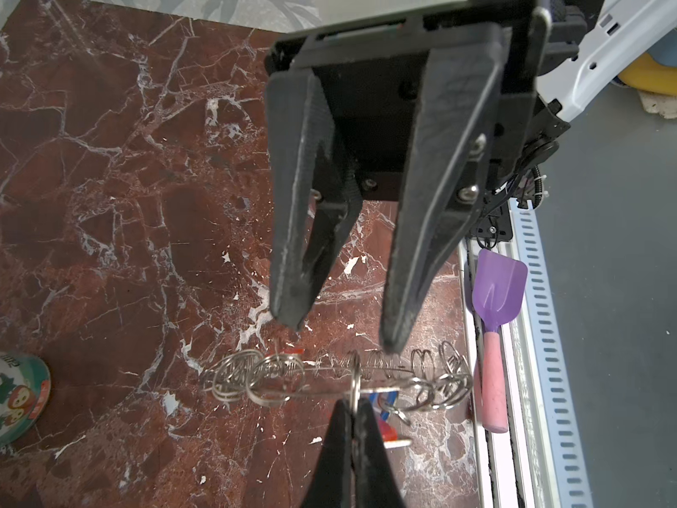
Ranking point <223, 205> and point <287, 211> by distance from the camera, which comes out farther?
point <223, 205>
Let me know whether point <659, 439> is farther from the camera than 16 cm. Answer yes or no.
yes
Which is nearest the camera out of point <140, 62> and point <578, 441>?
point <578, 441>
